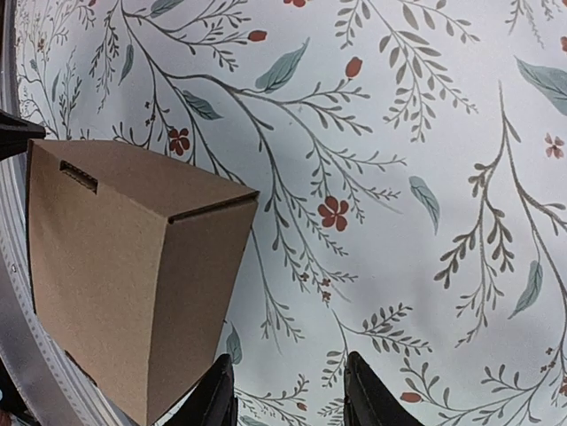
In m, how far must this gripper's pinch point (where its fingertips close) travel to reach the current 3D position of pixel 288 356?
0.055

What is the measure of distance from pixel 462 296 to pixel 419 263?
0.026m

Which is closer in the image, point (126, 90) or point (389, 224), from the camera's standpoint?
point (389, 224)

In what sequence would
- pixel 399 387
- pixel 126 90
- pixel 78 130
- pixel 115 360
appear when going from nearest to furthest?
pixel 115 360 < pixel 399 387 < pixel 126 90 < pixel 78 130

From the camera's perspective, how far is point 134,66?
15.5 centimetres

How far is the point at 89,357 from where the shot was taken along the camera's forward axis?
112 millimetres

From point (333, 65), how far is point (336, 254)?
0.266 feet

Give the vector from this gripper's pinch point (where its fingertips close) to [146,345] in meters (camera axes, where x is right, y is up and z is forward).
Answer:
(-0.051, 0.005, 0.000)

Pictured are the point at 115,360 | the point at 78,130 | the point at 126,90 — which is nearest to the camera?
the point at 115,360

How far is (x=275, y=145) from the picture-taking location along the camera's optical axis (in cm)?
13.1

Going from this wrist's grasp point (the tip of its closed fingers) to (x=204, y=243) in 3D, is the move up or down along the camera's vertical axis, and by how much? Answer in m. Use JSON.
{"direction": "up", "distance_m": 0.041}

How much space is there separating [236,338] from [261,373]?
2.5 cm

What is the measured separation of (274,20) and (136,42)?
94 millimetres

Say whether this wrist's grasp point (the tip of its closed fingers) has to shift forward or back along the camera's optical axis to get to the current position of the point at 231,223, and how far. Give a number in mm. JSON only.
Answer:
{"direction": "forward", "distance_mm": 26}

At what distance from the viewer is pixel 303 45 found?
0.394 feet

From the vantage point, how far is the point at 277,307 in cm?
14.2

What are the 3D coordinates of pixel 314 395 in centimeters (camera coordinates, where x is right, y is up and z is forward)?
(1.6, -9.9, 14.2)

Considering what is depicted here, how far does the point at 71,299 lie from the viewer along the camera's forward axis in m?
0.109

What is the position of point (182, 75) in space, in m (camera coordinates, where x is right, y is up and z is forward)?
(-0.055, 0.072, 0.144)

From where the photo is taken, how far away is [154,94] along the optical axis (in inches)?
5.97

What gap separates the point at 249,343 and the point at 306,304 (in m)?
0.042

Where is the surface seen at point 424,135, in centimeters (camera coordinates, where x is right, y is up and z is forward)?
(5.5, 3.0, 10.9)

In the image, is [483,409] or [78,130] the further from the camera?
[78,130]

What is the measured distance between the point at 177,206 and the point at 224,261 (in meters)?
0.043

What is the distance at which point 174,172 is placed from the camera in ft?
0.412

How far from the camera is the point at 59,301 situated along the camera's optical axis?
11.5 centimetres
